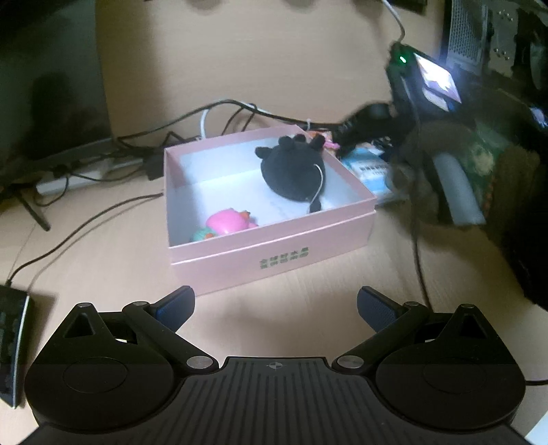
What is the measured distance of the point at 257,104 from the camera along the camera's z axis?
0.406m

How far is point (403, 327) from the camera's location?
0.078m

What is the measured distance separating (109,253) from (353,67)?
0.474m

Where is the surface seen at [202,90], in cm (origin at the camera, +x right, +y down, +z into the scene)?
(-12.1, -22.7, 37.5)

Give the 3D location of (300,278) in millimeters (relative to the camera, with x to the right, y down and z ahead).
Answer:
(25, 51, 244)

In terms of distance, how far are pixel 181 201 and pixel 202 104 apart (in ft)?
0.613

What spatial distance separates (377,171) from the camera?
0.307m

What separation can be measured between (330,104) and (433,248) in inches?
11.94

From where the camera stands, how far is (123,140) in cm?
39.7

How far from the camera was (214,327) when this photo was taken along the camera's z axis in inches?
8.12

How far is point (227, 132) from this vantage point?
1.392 feet

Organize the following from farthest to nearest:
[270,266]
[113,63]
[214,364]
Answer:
[113,63] > [270,266] > [214,364]

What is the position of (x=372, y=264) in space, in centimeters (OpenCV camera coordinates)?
(10.3, 4.1, 25.5)

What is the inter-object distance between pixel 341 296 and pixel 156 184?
31.1 cm

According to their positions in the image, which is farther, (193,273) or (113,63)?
(113,63)

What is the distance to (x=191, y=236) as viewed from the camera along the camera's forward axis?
0.279m

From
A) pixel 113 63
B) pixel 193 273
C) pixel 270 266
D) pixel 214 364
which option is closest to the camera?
pixel 214 364

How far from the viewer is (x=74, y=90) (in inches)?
8.48

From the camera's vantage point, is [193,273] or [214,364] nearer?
[214,364]

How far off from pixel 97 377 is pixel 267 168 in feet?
0.929

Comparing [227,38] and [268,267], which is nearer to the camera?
[268,267]

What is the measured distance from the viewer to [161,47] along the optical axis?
1.012 feet

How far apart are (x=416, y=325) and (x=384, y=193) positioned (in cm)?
24.8
